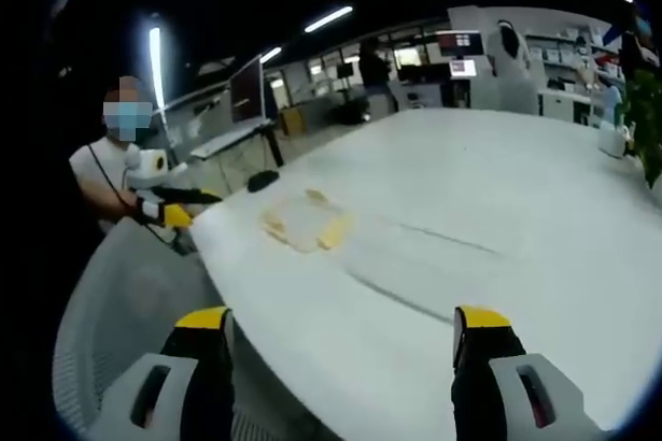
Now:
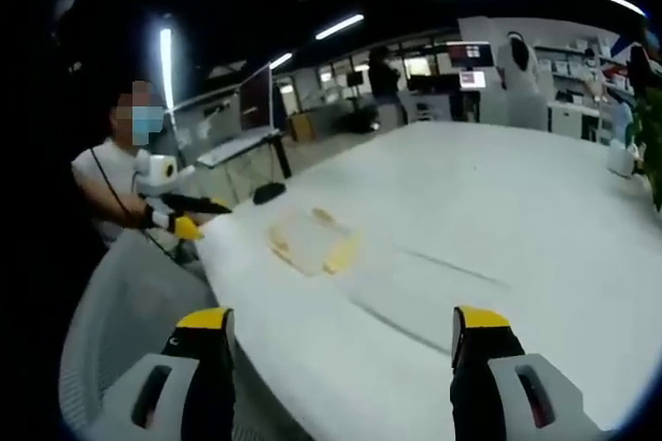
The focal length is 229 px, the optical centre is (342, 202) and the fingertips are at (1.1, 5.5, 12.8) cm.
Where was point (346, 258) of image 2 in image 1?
[340, 235]
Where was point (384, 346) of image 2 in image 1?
[383, 317]
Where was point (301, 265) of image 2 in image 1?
[297, 243]
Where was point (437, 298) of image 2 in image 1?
[435, 269]
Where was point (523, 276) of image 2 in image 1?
[521, 248]
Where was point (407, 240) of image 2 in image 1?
[401, 215]
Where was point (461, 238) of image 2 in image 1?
[455, 212]
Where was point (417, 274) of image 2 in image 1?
[412, 247]
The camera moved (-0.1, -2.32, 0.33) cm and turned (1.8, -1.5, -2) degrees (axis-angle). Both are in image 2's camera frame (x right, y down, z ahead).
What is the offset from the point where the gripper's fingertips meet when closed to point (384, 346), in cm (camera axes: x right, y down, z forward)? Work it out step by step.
Same point in image 1: (383, 317)
Lens distortion: too large to triangulate
Depth: about 18.9 cm
Right of the camera: about 4.2 cm
Down from the camera: about 14.1 cm
From the fingertips = (right, down, depth) - fingertips = (4.2, 14.1, 18.9) - (1.1, 5.5, 12.8) = (3.1, 8.6, 6.1) cm
Between the fingers? no
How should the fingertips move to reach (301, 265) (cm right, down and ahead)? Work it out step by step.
Same point in image 1: (297, 243)
Lens distortion: too large to triangulate
Depth: about 33.0 cm
Right of the camera: about -6.0 cm
Down from the camera: about 9.4 cm
From the fingertips = (right, down, depth) - fingertips = (-6.0, 9.4, 33.0) - (1.1, 5.5, 12.8) = (-7.1, 3.9, 20.2) cm
Between the fingers? no
